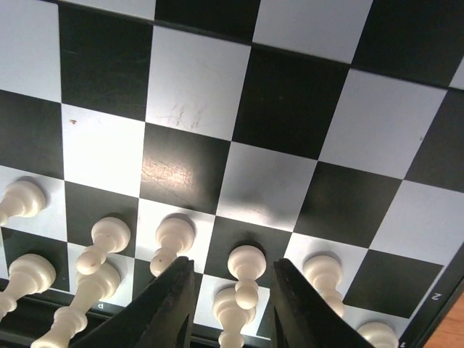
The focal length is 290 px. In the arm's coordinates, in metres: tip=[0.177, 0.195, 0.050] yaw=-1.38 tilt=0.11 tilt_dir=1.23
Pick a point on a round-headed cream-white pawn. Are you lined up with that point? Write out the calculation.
Round-headed cream-white pawn: at (378, 333)
Spot straight below the gripper: (241, 235)
Error right in the image ≈ 0.061 m
Error up in the image ≈ -0.045 m
Image right, in the arm's axes = (cos(yaw), sin(yaw)) = (cos(-1.38), sin(-1.38)) = (0.190, -0.982)
Image up, in the arm's axes = (-sin(yaw), cos(yaw)) = (0.982, 0.190)
Move = error right * image right + error up * image up = 0.061 * (0.190, -0.982) + (-0.045) * (0.982, 0.190) = (-0.033, -0.068) m
New position = tip + move = (0.177, 0.195) + (-0.033, -0.068) = (0.144, 0.127) m
Distance to move = sqrt((-0.033)^2 + (-0.068)^2) = 0.076 m
Lined up (within 0.02 m)? 0.076 >= 0.02, so no
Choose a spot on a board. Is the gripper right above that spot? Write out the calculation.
Board: at (295, 125)
Spot straight below the gripper: (241, 235)
Error right in the image ≈ 0.018 m
Error up in the image ≈ 0.045 m
Image right, in the arm's axes = (cos(yaw), sin(yaw)) = (cos(-1.38), sin(-1.38)) = (0.190, -0.982)
Image up, in the arm's axes = (-sin(yaw), cos(yaw)) = (0.982, 0.190)
Move = error right * image right + error up * image up = 0.018 * (0.190, -0.982) + 0.045 * (0.982, 0.190) = (0.048, -0.009) m
New position = tip + move = (0.177, 0.195) + (0.048, -0.009) = (0.225, 0.186) m
Distance to move = sqrt(0.048^2 + (-0.009)^2) = 0.049 m
Lined up (within 0.02 m)? 0.049 >= 0.02, so no
